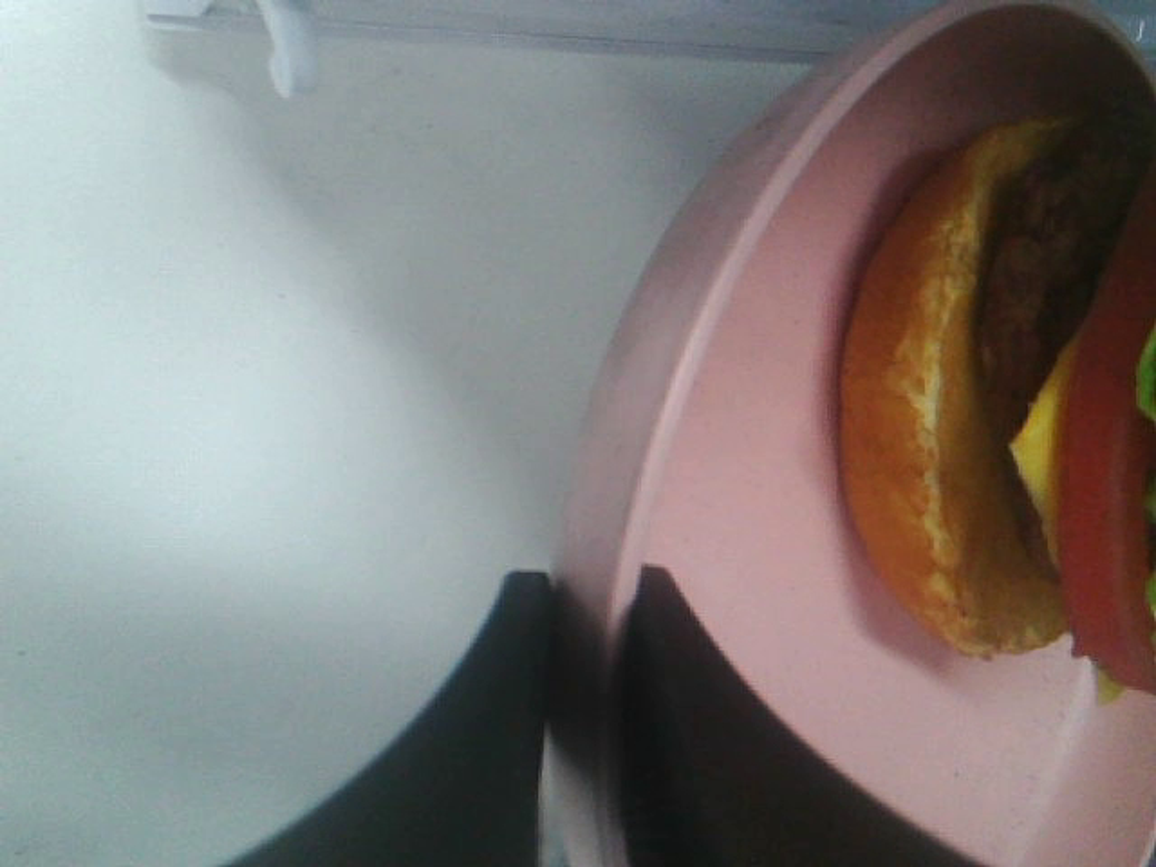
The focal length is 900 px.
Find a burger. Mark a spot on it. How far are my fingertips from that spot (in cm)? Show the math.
Where the fingertips would meet: pixel (580, 634), depth ≈ 12.0 cm
Burger: pixel (940, 454), depth ≈ 15.0 cm
Ahead = object depth - fingertip depth = 15.0 - 12.0 = 3.0 cm
Right of the fingertips ≈ 6.0 cm
Down from the fingertips ≈ -2.2 cm
Straight-line distance = √(ahead² + right² + down²) = √(3.0² + 6.0² + (-2.2)²) = 7.1 cm
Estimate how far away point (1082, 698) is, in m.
0.212
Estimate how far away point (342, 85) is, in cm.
22.5
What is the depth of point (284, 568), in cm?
23.5
